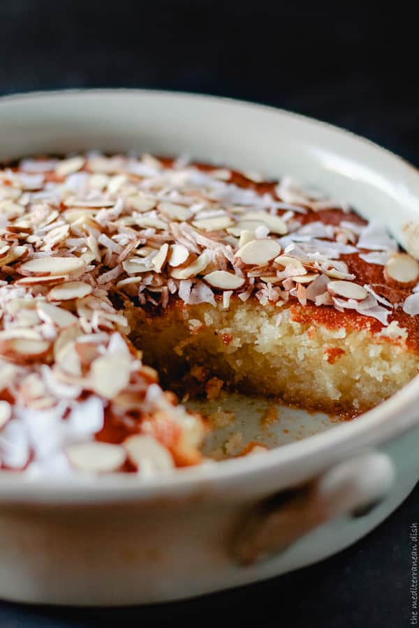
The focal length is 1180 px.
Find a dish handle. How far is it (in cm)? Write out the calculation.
Position in the image: (313, 506)
Edge pixels: (232, 549), (392, 464)
Span in pixels = √((392 − 232)² + (549 − 464)²) = 181 px
True span ≈ 4.5 cm
Distance = focal length × true span / span in pixels = 1180 × 4.5 / 181 = 29.3 cm
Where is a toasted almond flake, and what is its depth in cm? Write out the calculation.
Position in the image: (51, 266)
Edge pixels: (19, 268), (84, 263)
Span in pixels = √((84 − 19)² + (268 − 263)²) = 65 px
True span ≈ 2.1 cm
Distance = focal length × true span / span in pixels = 1180 × 2.1 / 65 = 38.1 cm
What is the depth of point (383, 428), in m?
0.307
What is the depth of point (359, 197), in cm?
44.1
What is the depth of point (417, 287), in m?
0.395
